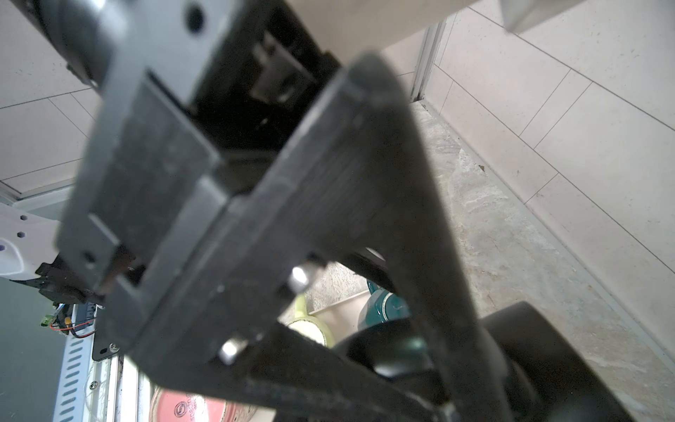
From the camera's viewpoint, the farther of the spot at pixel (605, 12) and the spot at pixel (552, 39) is the spot at pixel (552, 39).
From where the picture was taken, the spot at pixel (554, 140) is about 42.4 centimeters away.
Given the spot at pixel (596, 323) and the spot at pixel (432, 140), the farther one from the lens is the spot at pixel (432, 140).
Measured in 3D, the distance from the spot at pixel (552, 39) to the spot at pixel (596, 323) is 43.0 centimeters.
